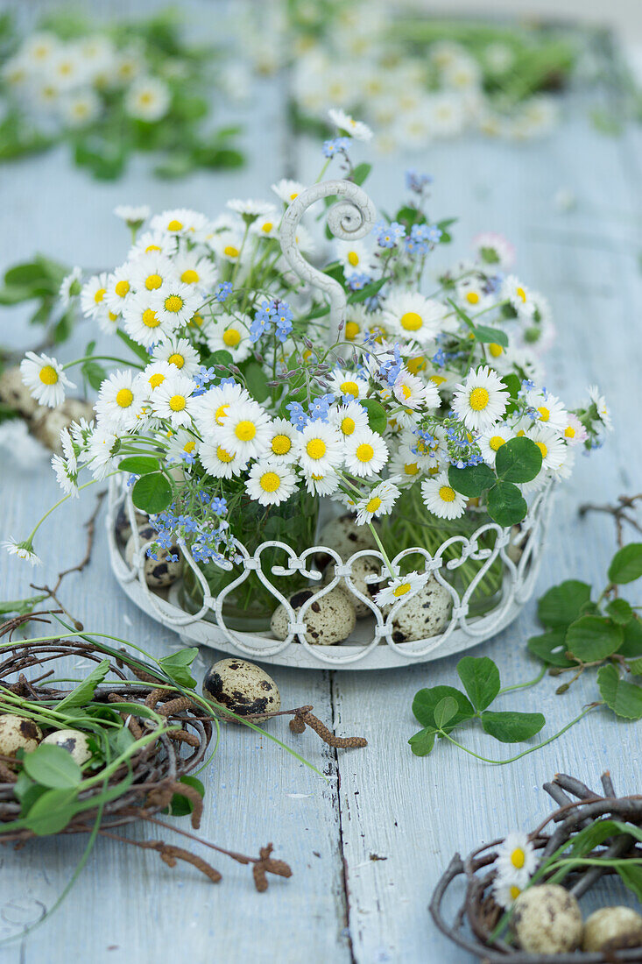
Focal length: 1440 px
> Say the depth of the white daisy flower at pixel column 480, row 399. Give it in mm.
540 mm
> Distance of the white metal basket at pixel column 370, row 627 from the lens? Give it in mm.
592 mm
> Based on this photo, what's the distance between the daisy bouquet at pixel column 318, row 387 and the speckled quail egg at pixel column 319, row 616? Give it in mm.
91 mm
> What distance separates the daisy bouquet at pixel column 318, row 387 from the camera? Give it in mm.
538 mm
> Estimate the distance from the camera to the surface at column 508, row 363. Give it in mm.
596 mm
